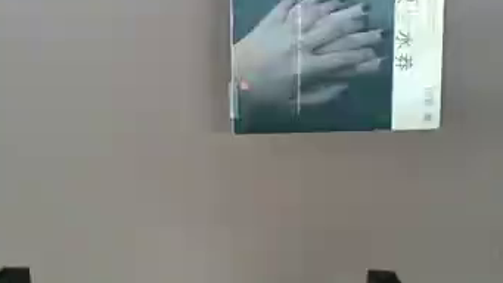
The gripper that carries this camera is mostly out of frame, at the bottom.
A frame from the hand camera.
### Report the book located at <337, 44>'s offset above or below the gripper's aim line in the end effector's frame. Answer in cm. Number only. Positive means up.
4.6

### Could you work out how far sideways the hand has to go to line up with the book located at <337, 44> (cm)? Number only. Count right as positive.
10.3

